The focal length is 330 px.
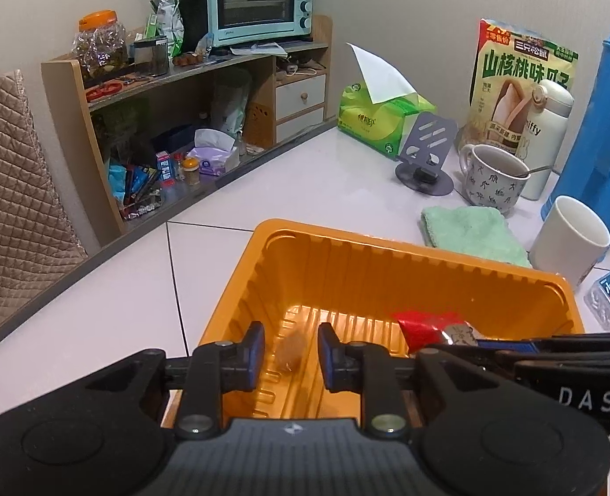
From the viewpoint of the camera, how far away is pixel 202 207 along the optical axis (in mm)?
372

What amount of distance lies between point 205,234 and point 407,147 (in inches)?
10.93

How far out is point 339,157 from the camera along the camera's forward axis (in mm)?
477

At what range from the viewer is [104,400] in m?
0.059

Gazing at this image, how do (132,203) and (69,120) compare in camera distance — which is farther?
(132,203)

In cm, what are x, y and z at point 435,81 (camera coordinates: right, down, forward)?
(43.2, -54.1, 91.6)

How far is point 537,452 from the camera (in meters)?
0.041

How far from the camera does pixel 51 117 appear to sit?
74.0 centimetres

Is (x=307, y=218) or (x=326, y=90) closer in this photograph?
(x=307, y=218)

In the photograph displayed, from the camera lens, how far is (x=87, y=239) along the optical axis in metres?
1.076

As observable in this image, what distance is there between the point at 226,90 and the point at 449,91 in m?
0.746

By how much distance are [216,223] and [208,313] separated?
0.118m

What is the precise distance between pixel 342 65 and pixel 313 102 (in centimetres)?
18.5

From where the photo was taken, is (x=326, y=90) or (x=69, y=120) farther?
(x=326, y=90)

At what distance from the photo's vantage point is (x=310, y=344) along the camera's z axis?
0.823 feet

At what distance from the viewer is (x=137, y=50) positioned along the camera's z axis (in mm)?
620

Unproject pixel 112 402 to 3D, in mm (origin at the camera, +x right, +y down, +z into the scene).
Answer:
(-44, 36, 60)
